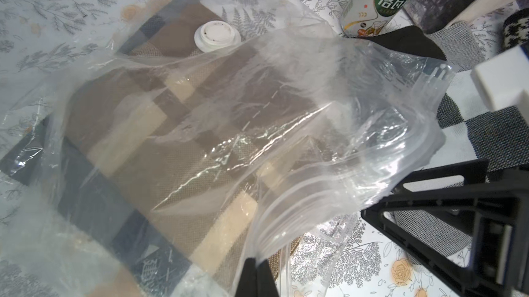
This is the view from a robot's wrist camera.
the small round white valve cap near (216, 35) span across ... 4.1cm.
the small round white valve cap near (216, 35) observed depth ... 28.8cm.
